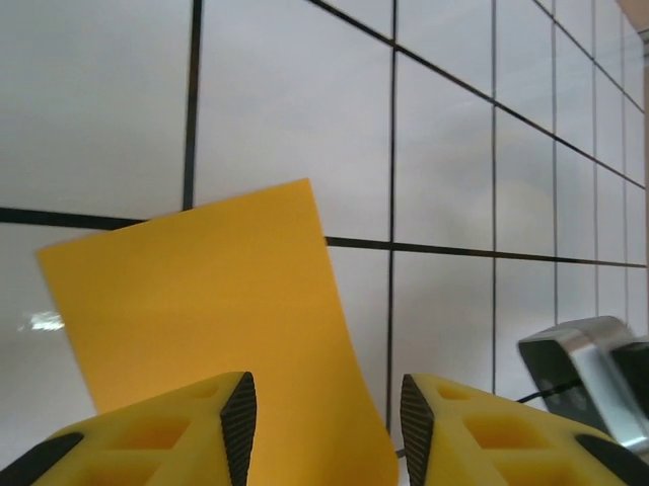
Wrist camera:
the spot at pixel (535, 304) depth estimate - 294 mm
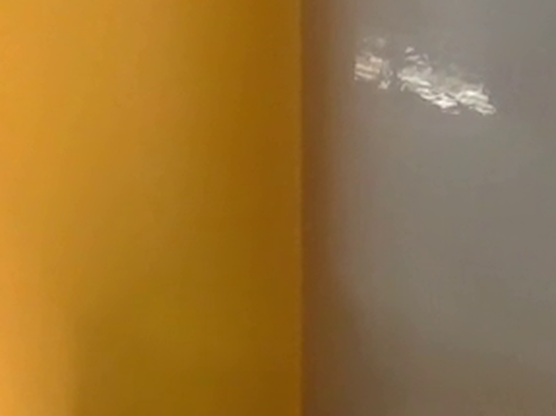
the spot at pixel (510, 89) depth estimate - 72 mm
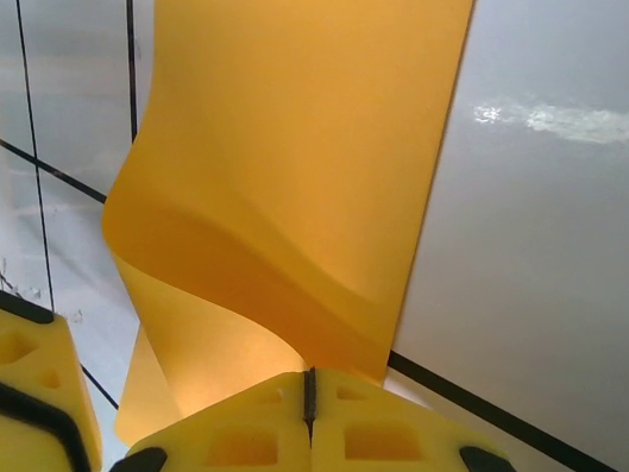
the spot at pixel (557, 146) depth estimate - 69 mm
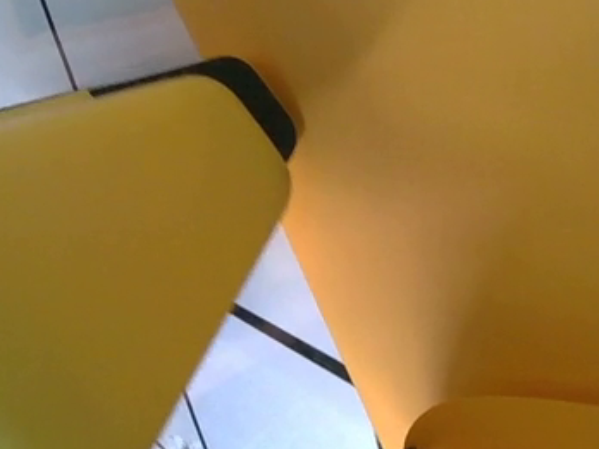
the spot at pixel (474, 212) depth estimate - 74 mm
